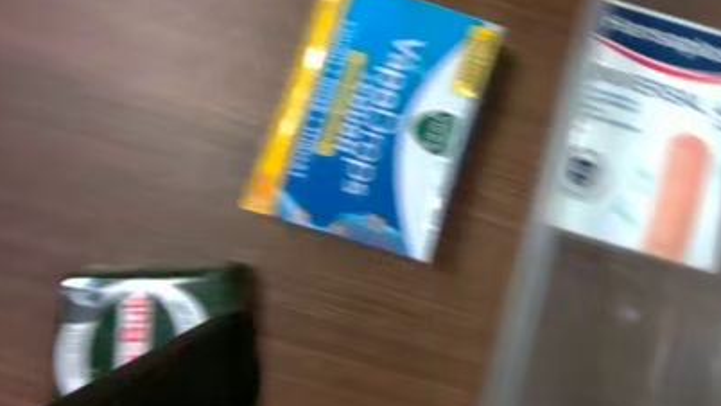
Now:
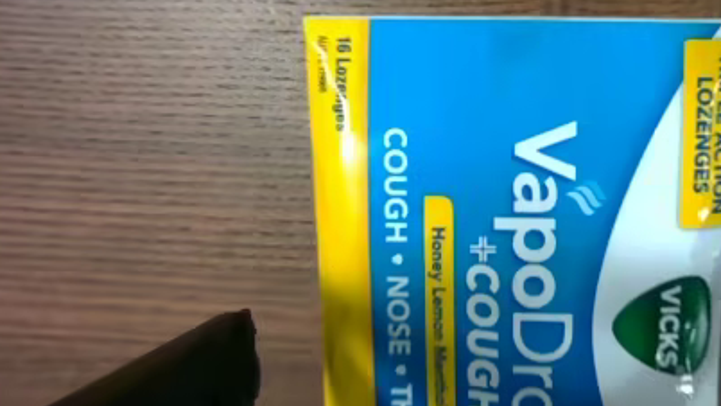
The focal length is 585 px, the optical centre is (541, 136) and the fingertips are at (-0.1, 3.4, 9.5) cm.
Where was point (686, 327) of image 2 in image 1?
[443, 134]
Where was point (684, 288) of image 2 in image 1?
[447, 118]
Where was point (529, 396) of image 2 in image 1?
[370, 147]
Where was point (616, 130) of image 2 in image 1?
[434, 47]
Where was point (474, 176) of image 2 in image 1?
[376, 48]
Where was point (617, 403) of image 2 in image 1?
[406, 159]
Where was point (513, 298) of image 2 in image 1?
[377, 101]
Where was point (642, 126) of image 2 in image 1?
[442, 49]
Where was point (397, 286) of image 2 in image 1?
[328, 82]
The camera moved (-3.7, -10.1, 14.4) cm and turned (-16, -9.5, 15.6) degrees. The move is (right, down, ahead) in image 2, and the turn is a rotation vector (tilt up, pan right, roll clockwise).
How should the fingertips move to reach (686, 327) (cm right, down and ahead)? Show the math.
Match in image 1: (443, 134)
Lens distortion: small
Corrected for the turn = (443, 134) rotated by (16, 9.5, -15.6) degrees = (519, -17)
Parallax in y = -17 - 327 = -344 px
Pixels from centre = -17 - 136 = -153 px
Depth = (focal length * move down - pixels from centre * move ahead) / parallax = (585 * (-10.1) - (-153) * 14.4) / (-344) = (-5908.5 - (-2203.2)) / (-344) = -3705.3 / (-344) = 10.8 cm
Right of the camera = (x - centre x) * depth / focal length = (686 - 541) * 10.8 / 585 = 2.7 cm
Down from the camera = (y - centre y) * depth / focal length = (327 - 136) * 10.8 / 585 = 3.5 cm
From the fingertips = (right, down, depth) - fingertips = (2.7, 3.5, 10.8) - (-0.1, 3.4, 9.5) = (2.8, 0.1, 1.3) cm
Between the fingers? maybe
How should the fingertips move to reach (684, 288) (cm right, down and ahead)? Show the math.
Match in image 1: (447, 118)
Lens distortion: small
Corrected for the turn = (447, 118) rotated by (16, 9.5, -15.6) degrees = (518, -34)
Parallax in y = -34 - 288 = -322 px
Pixels from centre = -34 - 136 = -170 px
Depth = (focal length * move down - pixels from centre * move ahead) / parallax = (585 * (-10.1) - (-170) * 14.4) / (-322) = (-5908.5 - (-2448)) / (-322) = -3460.5 / (-322) = 10.7 cm
Right of the camera = (x - centre x) * depth / focal length = (684 - 541) * 10.7 / 585 = 2.6 cm
Down from the camera = (y - centre y) * depth / focal length = (288 - 136) * 10.7 / 585 = 2.8 cm
From the fingertips = (right, down, depth) - fingertips = (2.6, 2.8, 10.7) - (-0.1, 3.4, 9.5) = (2.7, -0.6, 1.2) cm
Between the fingers? maybe
